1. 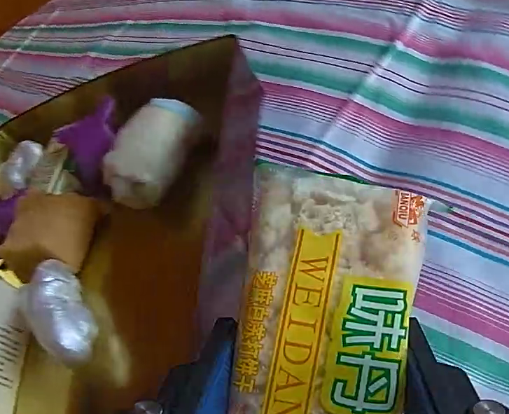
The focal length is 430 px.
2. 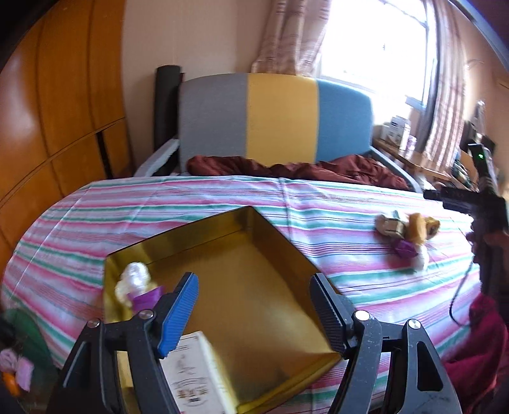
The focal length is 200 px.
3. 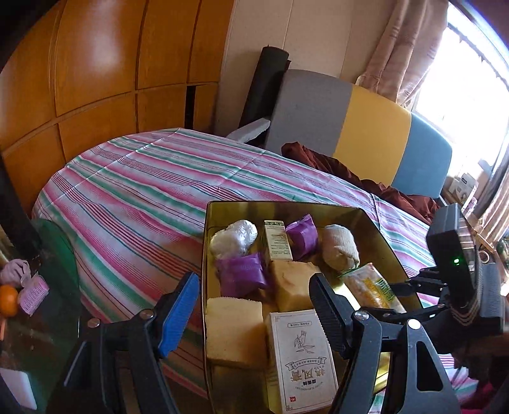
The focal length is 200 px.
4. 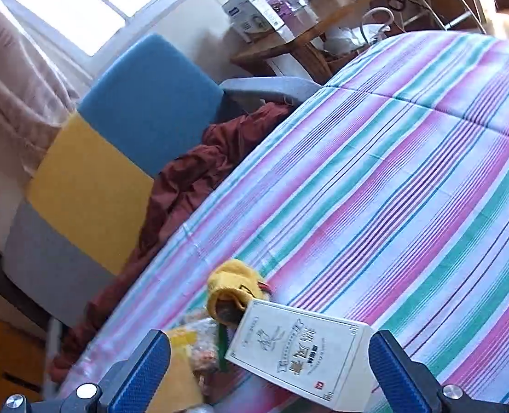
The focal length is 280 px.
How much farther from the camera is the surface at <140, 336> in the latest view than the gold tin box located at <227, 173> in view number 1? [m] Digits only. 0.136
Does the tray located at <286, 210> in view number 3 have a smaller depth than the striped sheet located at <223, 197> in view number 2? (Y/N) Y
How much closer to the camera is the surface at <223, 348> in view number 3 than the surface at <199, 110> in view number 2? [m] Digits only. 0.746
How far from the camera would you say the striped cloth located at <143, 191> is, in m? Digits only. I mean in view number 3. 0.341
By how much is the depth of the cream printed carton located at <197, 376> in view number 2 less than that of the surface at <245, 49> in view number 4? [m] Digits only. 0.904
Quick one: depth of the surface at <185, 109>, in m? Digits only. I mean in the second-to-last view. 0.965
